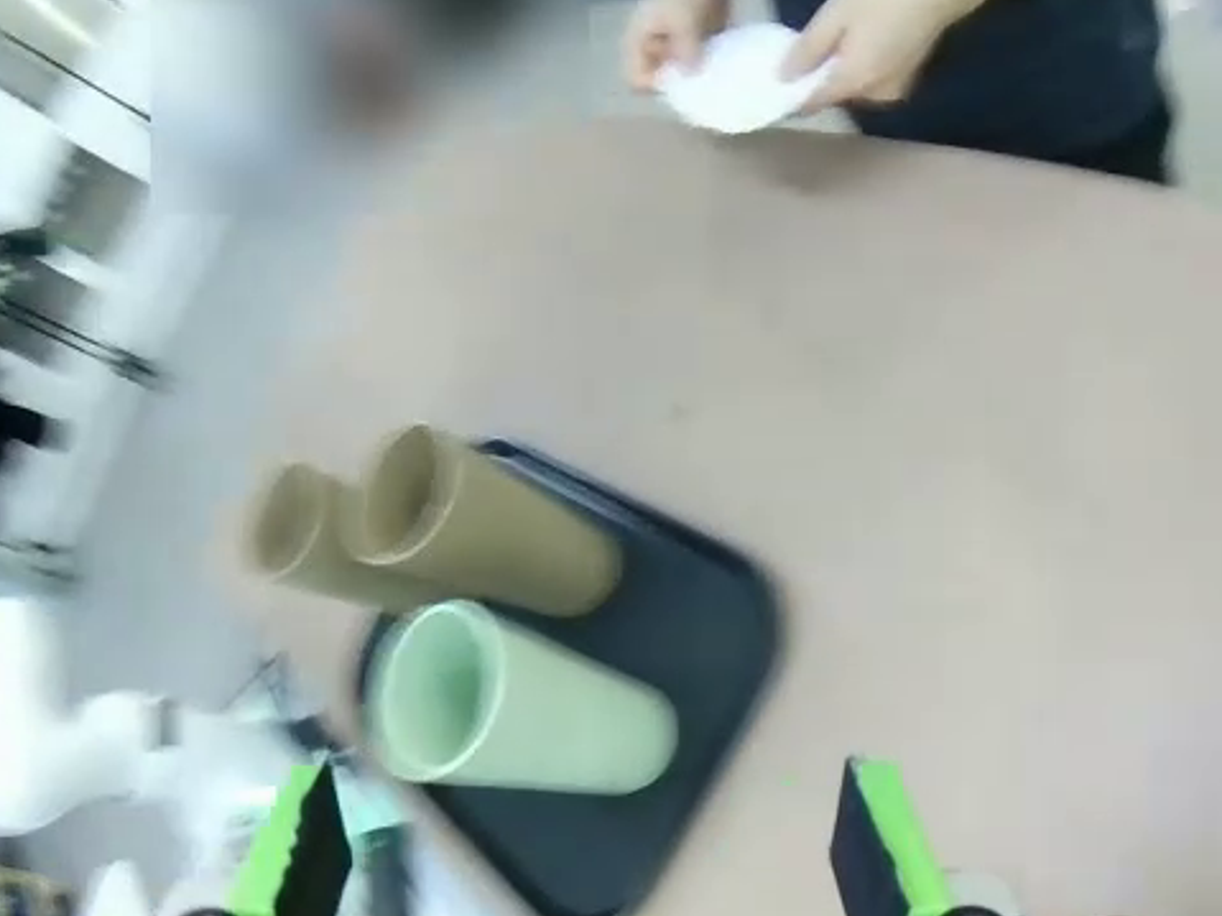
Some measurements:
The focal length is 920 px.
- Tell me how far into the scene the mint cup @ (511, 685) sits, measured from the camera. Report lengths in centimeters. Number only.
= 41.9
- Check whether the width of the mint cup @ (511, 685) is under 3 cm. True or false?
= false
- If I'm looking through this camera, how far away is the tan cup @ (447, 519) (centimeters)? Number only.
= 48.4
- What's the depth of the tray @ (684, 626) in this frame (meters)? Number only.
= 0.548
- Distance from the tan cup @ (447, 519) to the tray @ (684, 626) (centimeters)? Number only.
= 16.4
